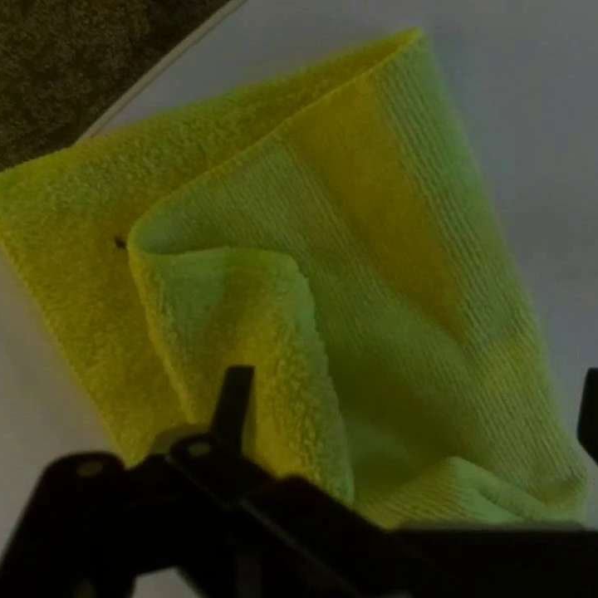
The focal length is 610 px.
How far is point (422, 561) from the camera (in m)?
0.078
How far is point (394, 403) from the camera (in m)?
0.206
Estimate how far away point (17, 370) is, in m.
0.242
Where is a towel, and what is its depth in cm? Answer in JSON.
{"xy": [402, 250], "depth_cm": 18.9}
